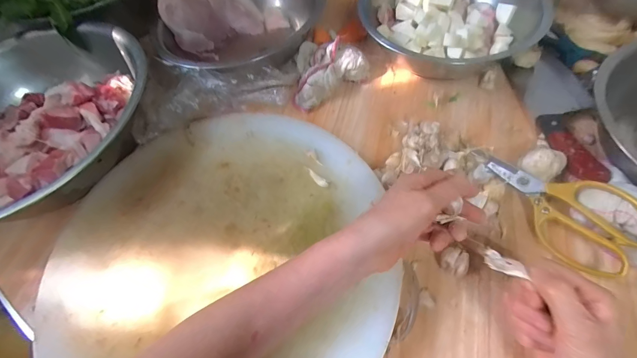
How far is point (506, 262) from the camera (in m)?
0.290
